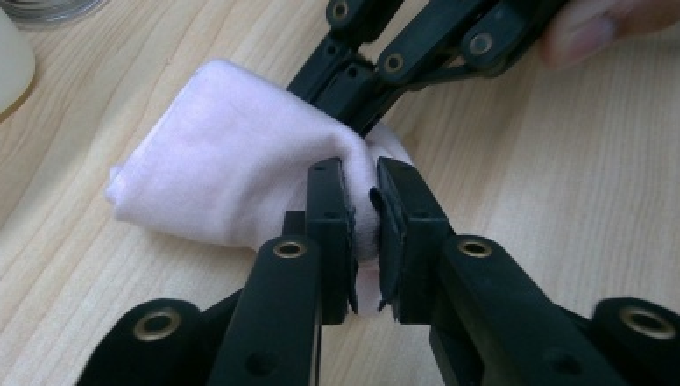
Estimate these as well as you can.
| the spot at pixel (472, 221) distance to camera (mm) | 139 |
| camera-nearest of the spot at pixel (384, 144) and the spot at pixel (167, 81) | spot at pixel (384, 144) |
| camera depth of the spot at pixel (21, 343) (mm) | 116 |
| camera range to the spot at pixel (197, 293) (mm) | 125 |
| d(the spot at pixel (70, 281), the spot at pixel (197, 293)) (mm) | 44 |
| the spot at pixel (70, 281) camera depth (mm) | 125 |
| dist the spot at pixel (472, 221) to the spot at pixel (344, 344) (mm) | 63 |
| the spot at pixel (344, 344) range from camera (mm) | 119 |
